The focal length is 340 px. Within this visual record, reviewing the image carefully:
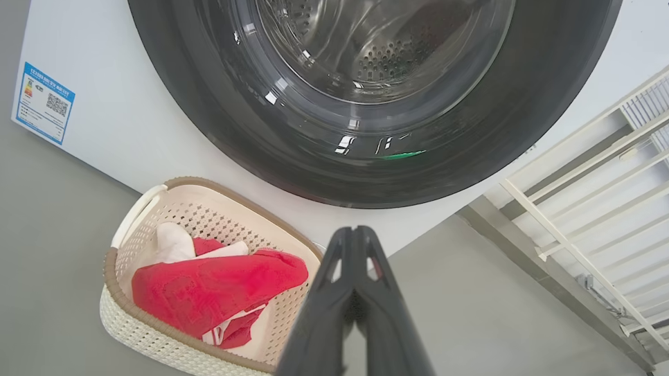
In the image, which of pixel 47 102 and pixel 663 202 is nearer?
pixel 47 102

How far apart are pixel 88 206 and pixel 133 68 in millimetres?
228

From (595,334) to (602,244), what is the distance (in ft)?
1.715

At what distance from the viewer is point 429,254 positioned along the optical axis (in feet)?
3.636

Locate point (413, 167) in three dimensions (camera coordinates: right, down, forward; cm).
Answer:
(10.3, -2.5, 42.9)

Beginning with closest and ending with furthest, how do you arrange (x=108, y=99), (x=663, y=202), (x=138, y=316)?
1. (x=138, y=316)
2. (x=108, y=99)
3. (x=663, y=202)

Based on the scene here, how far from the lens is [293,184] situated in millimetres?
457

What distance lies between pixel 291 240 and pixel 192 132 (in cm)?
22.3

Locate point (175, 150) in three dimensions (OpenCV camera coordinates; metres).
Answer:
(-0.229, -0.054, 0.498)

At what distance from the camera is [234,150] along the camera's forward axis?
0.441 meters

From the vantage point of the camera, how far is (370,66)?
43.6 centimetres

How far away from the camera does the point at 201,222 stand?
21.50 inches

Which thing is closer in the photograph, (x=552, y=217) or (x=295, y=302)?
(x=295, y=302)

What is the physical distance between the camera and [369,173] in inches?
17.34

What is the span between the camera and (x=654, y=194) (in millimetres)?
1302

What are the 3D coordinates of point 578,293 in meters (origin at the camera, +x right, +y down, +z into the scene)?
(1.215, 0.530, 1.598)

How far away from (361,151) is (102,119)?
0.366 metres

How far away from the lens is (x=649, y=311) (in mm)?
1723

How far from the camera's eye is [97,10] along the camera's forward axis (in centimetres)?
38.6

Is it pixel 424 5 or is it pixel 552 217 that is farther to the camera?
pixel 552 217

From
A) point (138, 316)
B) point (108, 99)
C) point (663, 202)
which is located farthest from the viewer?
point (663, 202)

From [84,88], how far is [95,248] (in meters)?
0.218

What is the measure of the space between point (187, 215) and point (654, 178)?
173.6cm
